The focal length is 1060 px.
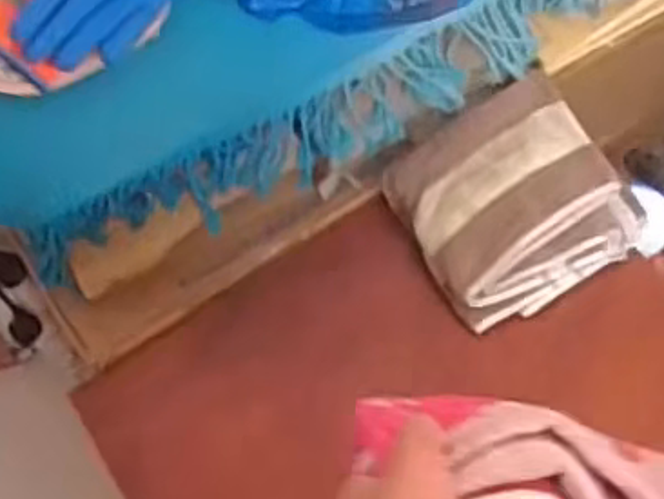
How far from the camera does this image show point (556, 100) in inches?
37.29

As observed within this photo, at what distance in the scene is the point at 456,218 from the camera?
0.904 meters

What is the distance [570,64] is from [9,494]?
0.975 meters

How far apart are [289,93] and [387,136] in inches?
4.16

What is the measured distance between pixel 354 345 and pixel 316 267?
7.5 cm

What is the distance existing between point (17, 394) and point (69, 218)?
0.739 meters

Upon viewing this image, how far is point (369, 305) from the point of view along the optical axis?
912 millimetres

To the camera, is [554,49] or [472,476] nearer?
[472,476]

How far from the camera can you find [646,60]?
40.95 inches

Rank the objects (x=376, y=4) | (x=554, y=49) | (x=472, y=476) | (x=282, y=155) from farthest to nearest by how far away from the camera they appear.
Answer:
1. (x=554, y=49)
2. (x=282, y=155)
3. (x=376, y=4)
4. (x=472, y=476)

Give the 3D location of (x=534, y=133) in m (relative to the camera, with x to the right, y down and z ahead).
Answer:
(0.180, -0.103, 0.935)

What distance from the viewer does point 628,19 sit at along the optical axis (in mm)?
995

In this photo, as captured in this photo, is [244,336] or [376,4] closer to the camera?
[376,4]

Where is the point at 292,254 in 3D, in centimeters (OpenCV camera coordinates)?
(-3.4, 0.4, 92.5)

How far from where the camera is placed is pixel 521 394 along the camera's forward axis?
35.61 inches

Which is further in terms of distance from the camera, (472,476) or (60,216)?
(60,216)

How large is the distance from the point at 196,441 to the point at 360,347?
0.518 feet

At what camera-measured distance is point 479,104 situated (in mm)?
938

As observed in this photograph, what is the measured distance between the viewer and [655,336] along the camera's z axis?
2.954 feet

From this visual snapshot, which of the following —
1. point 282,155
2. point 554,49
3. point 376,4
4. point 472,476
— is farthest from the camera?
point 554,49

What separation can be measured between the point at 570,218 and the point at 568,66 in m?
0.156

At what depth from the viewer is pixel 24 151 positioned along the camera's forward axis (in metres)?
0.760

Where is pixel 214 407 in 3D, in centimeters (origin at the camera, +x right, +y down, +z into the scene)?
(-9.9, 13.3, 90.6)
